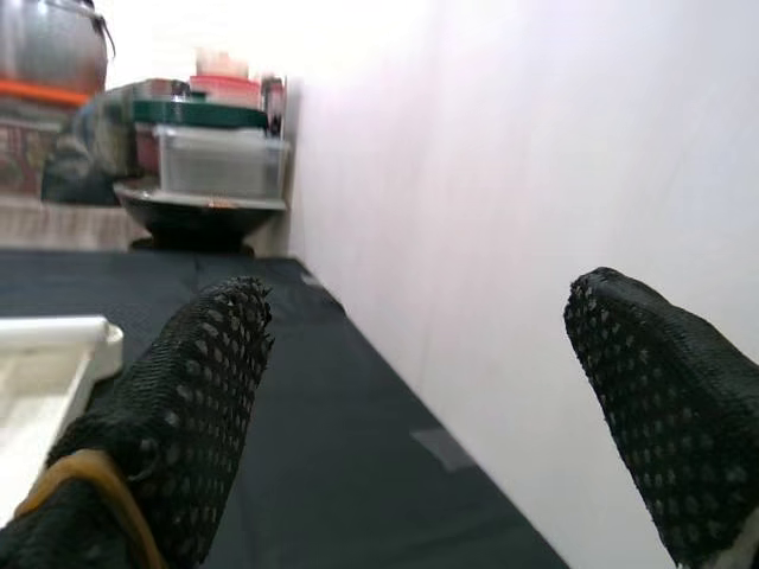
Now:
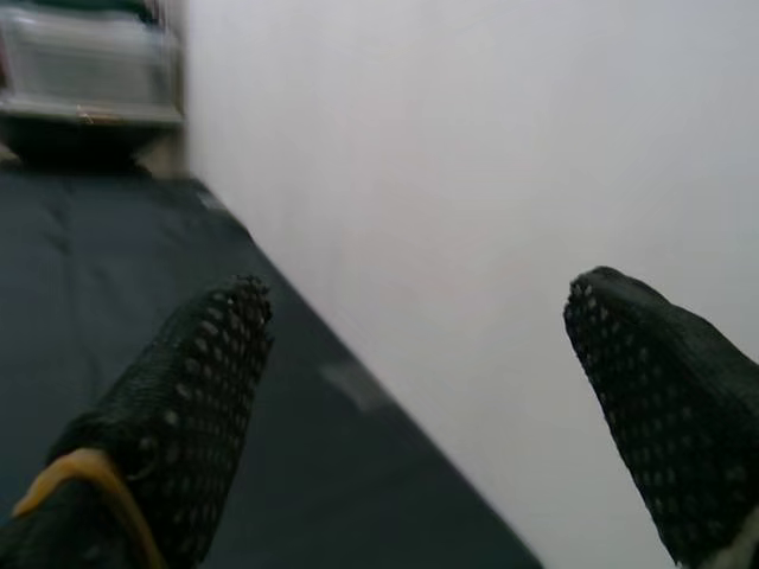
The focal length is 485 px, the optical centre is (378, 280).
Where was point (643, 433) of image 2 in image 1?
on the gripper
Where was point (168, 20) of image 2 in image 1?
[284, 129]
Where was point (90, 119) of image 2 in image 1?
[214, 208]
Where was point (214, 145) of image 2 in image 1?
[315, 231]
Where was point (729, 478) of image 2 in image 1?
on the gripper
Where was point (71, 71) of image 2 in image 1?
[204, 170]
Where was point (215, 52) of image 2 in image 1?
[322, 156]
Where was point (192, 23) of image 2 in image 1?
[303, 131]
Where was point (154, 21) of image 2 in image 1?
[274, 131]
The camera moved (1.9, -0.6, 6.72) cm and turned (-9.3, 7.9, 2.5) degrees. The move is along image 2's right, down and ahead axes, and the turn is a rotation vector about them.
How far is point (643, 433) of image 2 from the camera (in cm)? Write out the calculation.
In image 1: it moves with the camera, so can't triangulate
Depth by eye: about 7.5 cm
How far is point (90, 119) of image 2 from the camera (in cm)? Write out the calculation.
In image 1: (214, 208)
Lens distortion: small
Corrected for the turn = (214, 208) rotated by (9.3, -7.9, -2.5) degrees = (122, 127)
Shift in x = 122 - 90 = 32 px
Pixels from centre = 122 - 378 = -256 px
Depth = (focal length * move right - pixels from centre * move ahead) / shift = (485 * 1.9 - (-256) * 6.72) / 32 = (921.5 - (-1720.32)) / 32 = 2641.82 / 32 = 82.6 cm
